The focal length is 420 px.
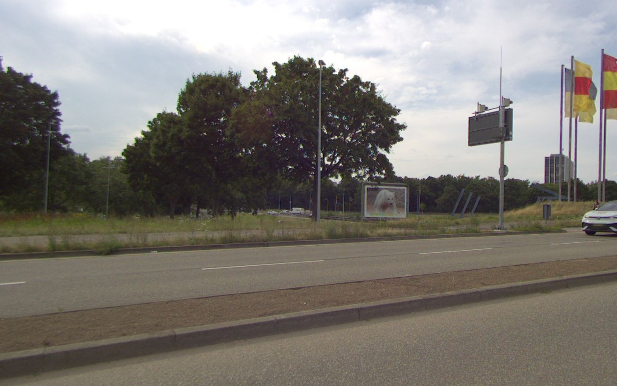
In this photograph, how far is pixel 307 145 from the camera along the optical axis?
30.0 meters

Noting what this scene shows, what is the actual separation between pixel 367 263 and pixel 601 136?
63532 millimetres

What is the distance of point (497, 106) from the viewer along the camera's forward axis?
20.0m

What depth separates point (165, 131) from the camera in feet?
129

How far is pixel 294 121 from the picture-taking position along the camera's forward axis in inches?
1101

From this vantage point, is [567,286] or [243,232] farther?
[243,232]

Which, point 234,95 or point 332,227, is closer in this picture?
point 332,227

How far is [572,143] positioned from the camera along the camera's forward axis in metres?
58.7

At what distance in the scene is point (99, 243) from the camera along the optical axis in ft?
38.3

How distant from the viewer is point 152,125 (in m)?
45.6

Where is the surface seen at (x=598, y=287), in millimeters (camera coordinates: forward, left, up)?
(6329, -4544, -1428)

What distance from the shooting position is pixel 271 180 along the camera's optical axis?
145ft

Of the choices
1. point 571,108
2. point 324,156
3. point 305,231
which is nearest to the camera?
point 305,231

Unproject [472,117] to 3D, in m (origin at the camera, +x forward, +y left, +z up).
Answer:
(21.60, -8.67, 3.82)

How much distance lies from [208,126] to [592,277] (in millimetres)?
32611

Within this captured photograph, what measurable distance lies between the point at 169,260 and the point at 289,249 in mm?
3229

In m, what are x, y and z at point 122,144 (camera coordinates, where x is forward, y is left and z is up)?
(44.54, 19.18, 4.84)

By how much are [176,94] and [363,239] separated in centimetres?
3219

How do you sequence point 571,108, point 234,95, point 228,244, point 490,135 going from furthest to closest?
point 571,108 → point 234,95 → point 490,135 → point 228,244

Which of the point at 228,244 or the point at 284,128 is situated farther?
the point at 284,128

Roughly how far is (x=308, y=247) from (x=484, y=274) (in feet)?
20.3

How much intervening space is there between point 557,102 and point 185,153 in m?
51.0

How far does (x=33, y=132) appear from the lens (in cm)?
3872
